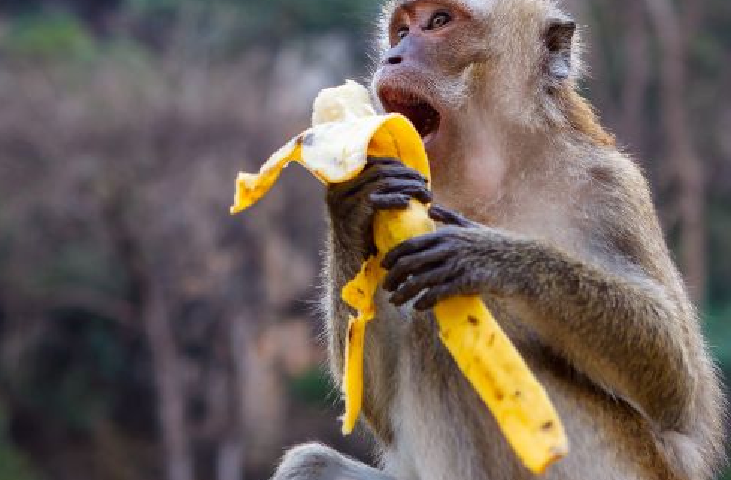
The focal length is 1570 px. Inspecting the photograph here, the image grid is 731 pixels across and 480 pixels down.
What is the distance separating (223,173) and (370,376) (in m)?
19.1

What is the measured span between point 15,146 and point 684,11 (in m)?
11.0

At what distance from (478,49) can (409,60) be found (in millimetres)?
252

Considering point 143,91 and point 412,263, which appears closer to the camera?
point 412,263

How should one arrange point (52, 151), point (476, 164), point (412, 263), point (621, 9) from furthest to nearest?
point (621, 9) > point (52, 151) > point (476, 164) > point (412, 263)

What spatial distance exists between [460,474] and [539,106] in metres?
1.21

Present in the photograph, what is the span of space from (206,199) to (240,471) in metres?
4.00

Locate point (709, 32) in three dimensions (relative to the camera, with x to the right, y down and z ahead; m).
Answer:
(6.83, -4.13, 31.33)

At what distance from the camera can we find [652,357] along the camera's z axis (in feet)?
13.6

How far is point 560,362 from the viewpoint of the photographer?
13.8ft

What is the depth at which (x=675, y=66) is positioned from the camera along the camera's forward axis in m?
23.3

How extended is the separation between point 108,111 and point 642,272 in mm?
19155

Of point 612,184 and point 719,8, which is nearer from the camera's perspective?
point 612,184

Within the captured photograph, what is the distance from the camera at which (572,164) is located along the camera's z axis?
4484 millimetres

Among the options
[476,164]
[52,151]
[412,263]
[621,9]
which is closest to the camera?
[412,263]

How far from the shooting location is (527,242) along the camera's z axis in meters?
4.08

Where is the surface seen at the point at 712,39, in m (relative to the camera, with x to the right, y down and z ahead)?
(6.88, -3.98, 31.26)

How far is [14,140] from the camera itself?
2338 centimetres

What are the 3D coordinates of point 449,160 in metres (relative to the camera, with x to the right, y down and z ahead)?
(0.24, -0.23, 4.54)

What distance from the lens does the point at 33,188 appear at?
76.0 ft

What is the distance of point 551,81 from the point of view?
186 inches

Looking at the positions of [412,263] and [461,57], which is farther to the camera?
[461,57]

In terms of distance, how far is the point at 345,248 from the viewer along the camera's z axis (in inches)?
165
